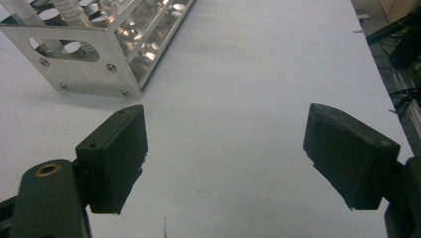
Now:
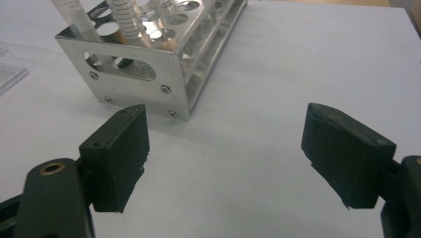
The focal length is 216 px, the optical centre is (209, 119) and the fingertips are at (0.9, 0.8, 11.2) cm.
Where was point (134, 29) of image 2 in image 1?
[72, 11]
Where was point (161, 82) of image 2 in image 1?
[105, 61]
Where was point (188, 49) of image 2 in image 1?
[135, 31]
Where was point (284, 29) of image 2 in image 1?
[235, 12]
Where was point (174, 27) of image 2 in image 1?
[111, 8]
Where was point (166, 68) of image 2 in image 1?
[105, 46]
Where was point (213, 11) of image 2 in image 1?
out of view
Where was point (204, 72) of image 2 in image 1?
[154, 54]
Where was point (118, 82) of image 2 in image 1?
[68, 67]
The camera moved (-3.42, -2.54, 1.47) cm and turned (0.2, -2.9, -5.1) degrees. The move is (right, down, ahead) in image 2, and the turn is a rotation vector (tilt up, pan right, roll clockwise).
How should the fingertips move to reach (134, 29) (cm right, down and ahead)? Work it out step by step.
Match in image 1: (72, 11)
Lens distortion: small
Without the rotation = (72, 11) rotated by (-0.2, 2.9, 5.1) degrees = (97, 4)
Disparity in x = 97 − 134 = -37 px
Pixels from centre = 97 − 209 = -112 px
Depth = (focal length × move right − pixels from centre × move ahead) / disparity = (216 × (-3.42) − (-112) × 1.47) / (-37) = (-738.72 − (-164.64)) / (-37) = -574.08 / (-37) = 15.5 cm
Right of the camera = (x − centre x) × depth / focal length = (134 − 209) × 15.5 / 216 = -5.4 cm
Down from the camera = (y − centre y) × depth / focal length = (29 − 119) × 15.5 / 216 = -6.5 cm
From the fingertips = (right, down, depth) − fingertips = (-5.4, -6.5, 15.5) − (0.9, 0.8, 11.2) = (-6.3, -7.3, 4.3) cm
Would the fingertips close on that exact spot? no
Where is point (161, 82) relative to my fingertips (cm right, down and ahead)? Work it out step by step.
Match in image 1: (105, 61)
Lens distortion: small
Without the rotation = (105, 61) rotated by (-0.2, 2.9, 5.1) degrees = (124, 55)
Disparity in x = 124 − 161 = -37 px
Pixels from centre = 124 − 209 = -85 px
Depth = (focal length × move right − pixels from centre × move ahead) / disparity = (216 × (-3.42) − (-85) × 1.47) / (-37) = (-738.72 − (-124.95)) / (-37) = -613.77 / (-37) = 16.6 cm
Right of the camera = (x − centre x) × depth / focal length = (161 − 209) × 16.6 / 216 = -3.7 cm
Down from the camera = (y − centre y) × depth / focal length = (82 − 119) × 16.6 / 216 = -2.8 cm
From the fingertips = (right, down, depth) − fingertips = (-3.7, -2.8, 16.6) − (0.9, 0.8, 11.2) = (-4.6, -3.6, 5.4) cm
Would the fingertips close on that exact spot? no
